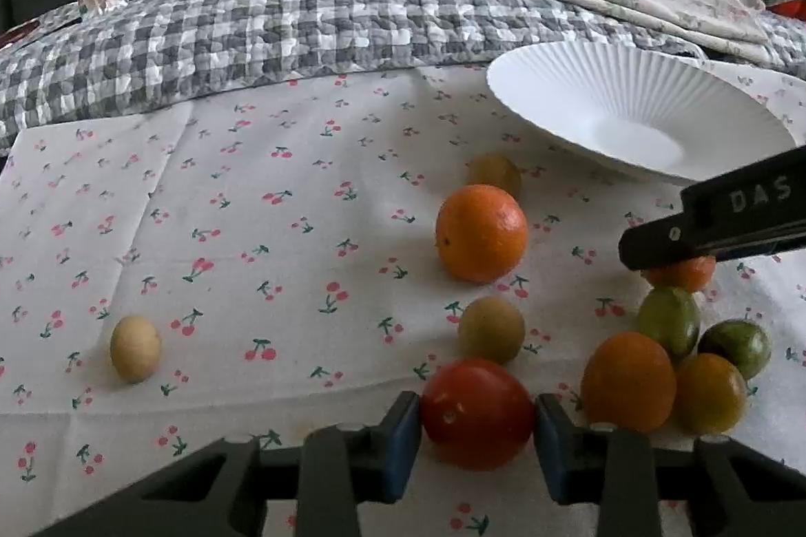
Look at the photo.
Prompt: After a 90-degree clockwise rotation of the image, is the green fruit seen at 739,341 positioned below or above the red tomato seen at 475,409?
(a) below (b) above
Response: a

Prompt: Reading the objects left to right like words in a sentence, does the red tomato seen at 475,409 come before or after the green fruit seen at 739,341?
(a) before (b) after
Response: a

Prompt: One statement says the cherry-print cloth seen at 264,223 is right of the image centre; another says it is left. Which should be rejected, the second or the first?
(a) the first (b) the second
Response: a

